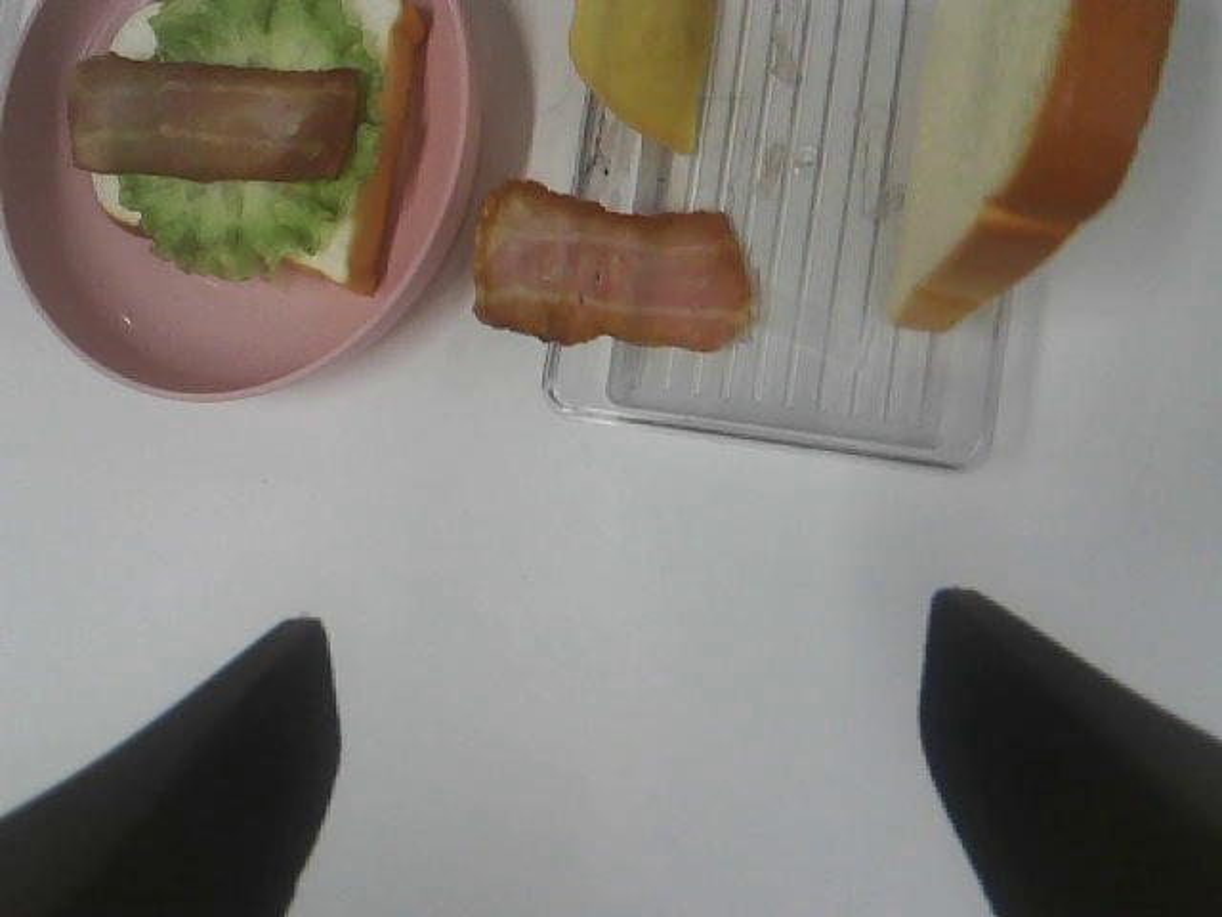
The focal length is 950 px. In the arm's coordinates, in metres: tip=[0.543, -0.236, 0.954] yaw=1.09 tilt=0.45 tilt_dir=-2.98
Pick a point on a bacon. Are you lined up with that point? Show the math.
Bacon: at (569, 272)
Spot straight below the gripper: (771, 513)
Error right in the image ≈ -0.054 m
Error up in the image ≈ 0.076 m
Image right, in the arm's axes = (cos(yaw), sin(yaw)) = (cos(1.09), sin(1.09)) = (0.462, 0.887)
Image up, in the arm's axes = (-sin(yaw), cos(yaw)) = (-0.887, 0.462)
Move = error right × image right + error up × image up = -0.054 × (0.462, 0.887) + 0.076 × (-0.887, 0.462) = (-0.092, -0.013) m
Goal = tip + move = (0.543, -0.236) + (-0.092, -0.013) = (0.451, -0.249) m
Distance to move = √((-0.092)² + (-0.013)²) = 0.093 m
Lined up (within 0.02 m)? 0.093 ≥ 0.02, so no
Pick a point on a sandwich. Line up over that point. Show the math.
Sandwich: at (273, 176)
Spot straight below the gripper: (771, 513)
Error right in the image ≈ -0.177 m
Error up in the image ≈ 0.120 m
Image right, in the arm's axes = (cos(yaw), sin(yaw)) = (cos(1.09), sin(1.09)) = (0.462, 0.887)
Image up, in the arm's axes = (-sin(yaw), cos(yaw)) = (-0.887, 0.462)
Move = error right × image right + error up × image up = -0.177 × (0.462, 0.887) + 0.120 × (-0.887, 0.462) = (-0.188, -0.102) m
Goal = tip + move = (0.543, -0.236) + (-0.188, -0.102) = (0.355, -0.338) m
Distance to move = √((-0.188)² + (-0.102)²) = 0.214 m
Lined up before the move (within 0.02 m)? 0.214 ≥ 0.02, so no
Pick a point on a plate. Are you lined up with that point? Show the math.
Plate: at (172, 333)
Spot straight below the gripper: (771, 513)
Error right in the image ≈ -0.236 m
Error up in the image ≈ 0.066 m
Image right, in the arm's axes = (cos(yaw), sin(yaw)) = (cos(1.09), sin(1.09)) = (0.462, 0.887)
Image up, in the arm's axes = (-sin(yaw), cos(yaw)) = (-0.887, 0.462)
Move = error right × image right + error up × image up = -0.236 × (0.462, 0.887) + 0.066 × (-0.887, 0.462) = (-0.168, -0.179) m
Goal = tip + move = (0.543, -0.236) + (-0.168, -0.179) = (0.375, -0.415) m
Distance to move = √((-0.168)² + (-0.179)²) = 0.245 m
Lined up (within 0.02 m)? 0.245 ≥ 0.02, so no
